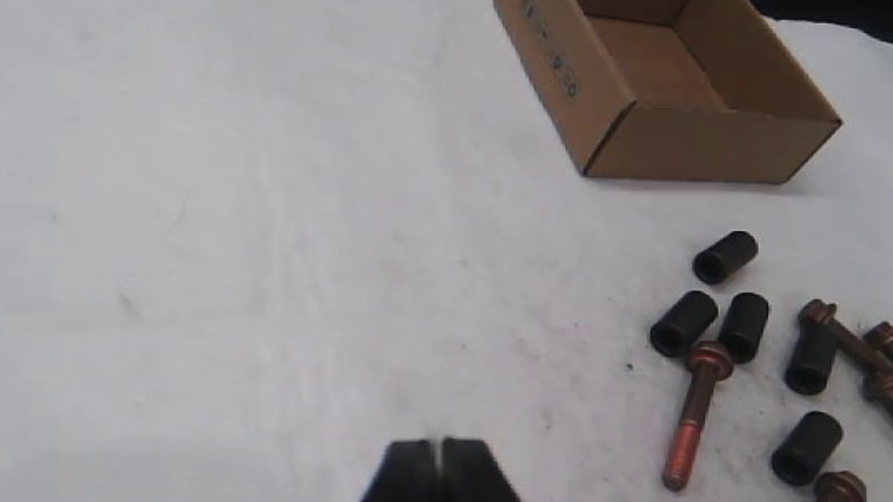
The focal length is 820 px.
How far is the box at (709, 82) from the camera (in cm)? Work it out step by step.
Physical size ≈ 18.5 cm
Edge pixels: (509, 39), (833, 110)
Size in the image = √((833 - 509)² + (110 - 39)²) = 332 px
Depth = focal length · physical size / size in the image = 820 · 18.5 / 332 = 45.7 cm
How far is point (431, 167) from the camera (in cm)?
38.1
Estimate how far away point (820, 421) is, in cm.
34.9
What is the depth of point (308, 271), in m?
0.317
